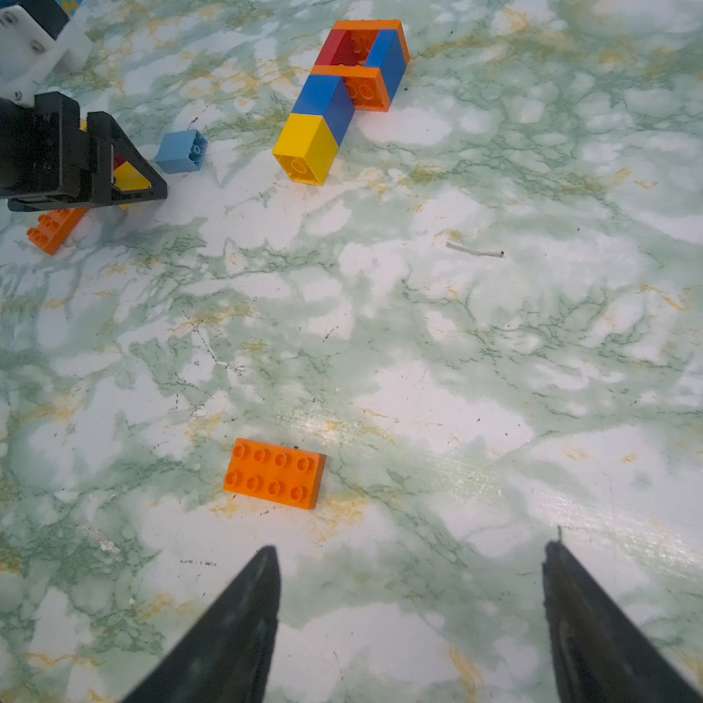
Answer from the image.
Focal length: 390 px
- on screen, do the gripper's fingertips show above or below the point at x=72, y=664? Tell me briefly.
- In the photo, the gripper's fingertips are above the point at x=72, y=664.
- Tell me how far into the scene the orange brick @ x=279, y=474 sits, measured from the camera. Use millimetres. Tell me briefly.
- Estimated at 248 mm.
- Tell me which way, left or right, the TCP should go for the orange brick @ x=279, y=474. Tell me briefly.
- For the orange brick @ x=279, y=474, it's left.
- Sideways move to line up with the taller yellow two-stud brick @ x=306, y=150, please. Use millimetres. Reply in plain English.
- For the taller yellow two-stud brick @ x=306, y=150: 80 mm to the left.
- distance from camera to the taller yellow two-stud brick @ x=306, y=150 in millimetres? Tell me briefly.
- The taller yellow two-stud brick @ x=306, y=150 sits about 304 mm away.
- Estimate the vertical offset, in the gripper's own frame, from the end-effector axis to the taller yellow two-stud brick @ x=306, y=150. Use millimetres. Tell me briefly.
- Approximately 78 mm up.
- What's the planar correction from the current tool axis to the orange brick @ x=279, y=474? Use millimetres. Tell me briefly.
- Shift 83 mm to the left and 92 mm down.
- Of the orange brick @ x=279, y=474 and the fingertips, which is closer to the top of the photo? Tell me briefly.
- The orange brick @ x=279, y=474 is closer to the top edge than the fingertips.
